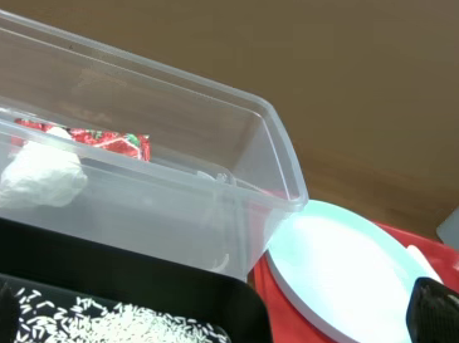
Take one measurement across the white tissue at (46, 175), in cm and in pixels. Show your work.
Physical span: about 5.3 cm
Opposite edges: (1, 175), (84, 175)
Apparent span = 84 - 1 = 83 px
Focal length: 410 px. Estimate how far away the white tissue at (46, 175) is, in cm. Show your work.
Depth = focal length * physical span / apparent span = 410 * 5.3 / 83 = 26.2 cm
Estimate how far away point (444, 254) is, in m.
0.484
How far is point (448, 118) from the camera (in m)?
0.644
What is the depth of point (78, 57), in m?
0.392
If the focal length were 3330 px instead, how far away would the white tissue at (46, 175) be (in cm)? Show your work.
Depth = focal length * physical span / apparent span = 3330 * 5.3 / 83 = 212.6 cm
